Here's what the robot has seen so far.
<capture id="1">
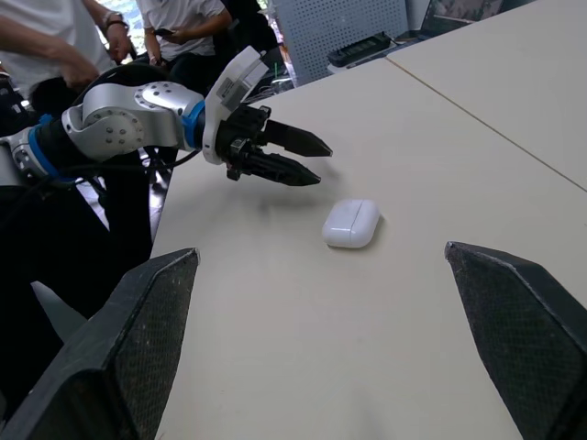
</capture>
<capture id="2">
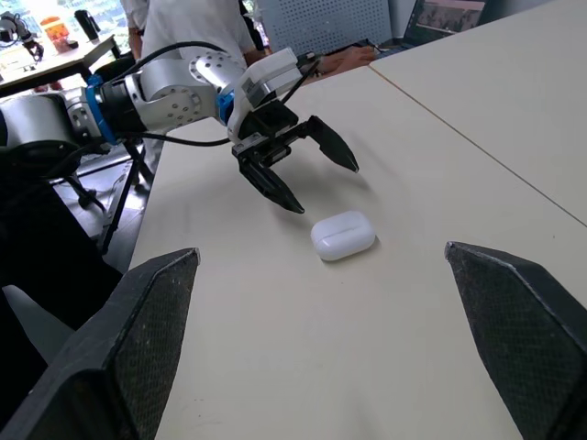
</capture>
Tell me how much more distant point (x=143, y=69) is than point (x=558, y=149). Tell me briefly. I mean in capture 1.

Just about 6.1 cm.

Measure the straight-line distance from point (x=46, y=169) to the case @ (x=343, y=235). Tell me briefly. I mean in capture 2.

About 30.5 cm apart.

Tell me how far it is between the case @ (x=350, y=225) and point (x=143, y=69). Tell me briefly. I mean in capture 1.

I get 29.0 cm.

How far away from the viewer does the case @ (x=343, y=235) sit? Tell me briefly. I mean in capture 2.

Roughly 30.6 cm from the viewpoint.

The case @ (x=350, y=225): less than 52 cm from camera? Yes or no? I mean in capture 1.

yes

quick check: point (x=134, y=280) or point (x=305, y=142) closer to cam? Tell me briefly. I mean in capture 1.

Looks like point (x=134, y=280).

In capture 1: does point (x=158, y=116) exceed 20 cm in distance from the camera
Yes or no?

yes

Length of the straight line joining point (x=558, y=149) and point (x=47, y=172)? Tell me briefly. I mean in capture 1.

Roughly 50.7 cm in a straight line.

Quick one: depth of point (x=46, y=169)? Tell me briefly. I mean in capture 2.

Roughly 35.0 cm.

